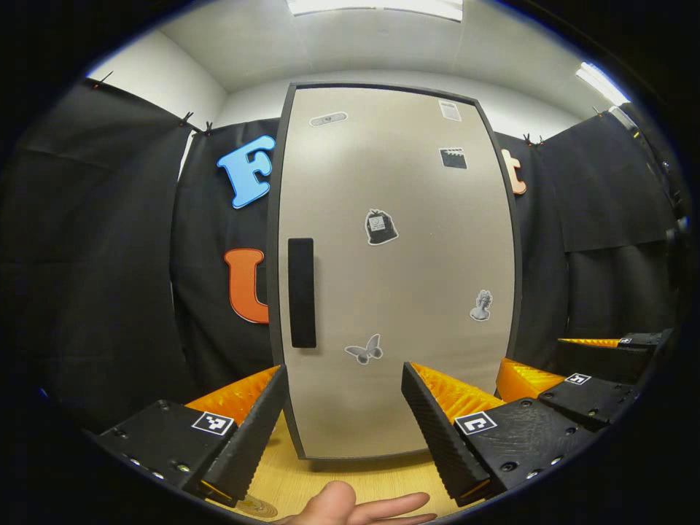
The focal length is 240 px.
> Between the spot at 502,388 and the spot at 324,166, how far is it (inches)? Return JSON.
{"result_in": 12.4}
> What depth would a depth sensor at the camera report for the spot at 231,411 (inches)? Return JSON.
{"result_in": 2.9}
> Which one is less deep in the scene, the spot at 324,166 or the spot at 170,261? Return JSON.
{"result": "spot at 324,166"}
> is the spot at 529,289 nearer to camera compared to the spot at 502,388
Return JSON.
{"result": false}
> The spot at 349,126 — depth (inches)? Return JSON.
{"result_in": 10.9}
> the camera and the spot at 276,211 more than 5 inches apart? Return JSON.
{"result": true}
